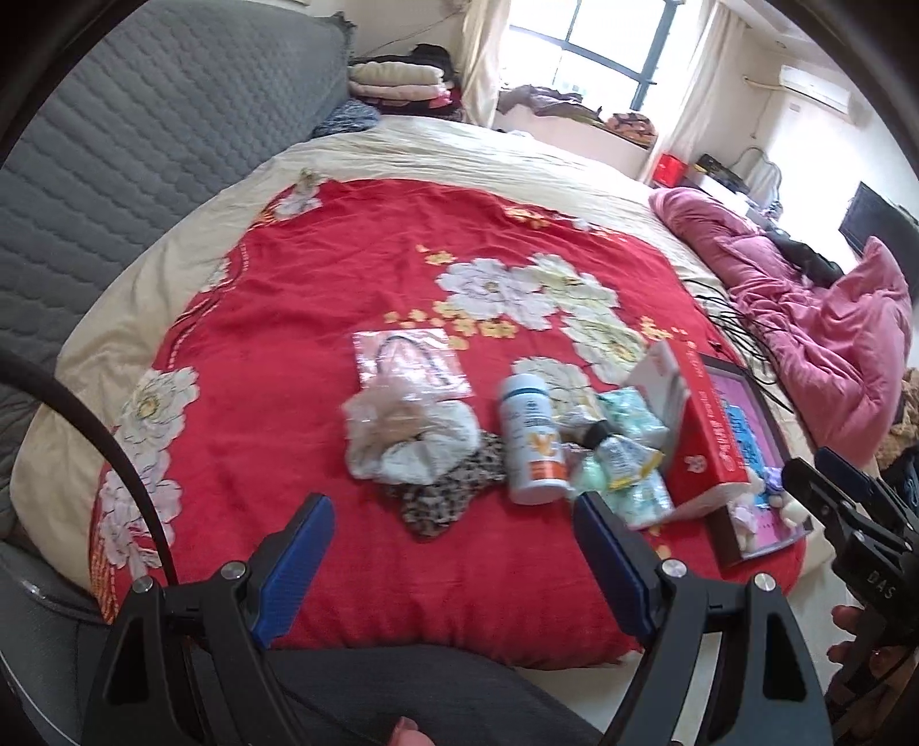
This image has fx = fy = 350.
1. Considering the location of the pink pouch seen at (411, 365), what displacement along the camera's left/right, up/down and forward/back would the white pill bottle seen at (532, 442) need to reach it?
left 10 cm, up 7 cm, forward 5 cm
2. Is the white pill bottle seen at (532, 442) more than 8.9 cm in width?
no
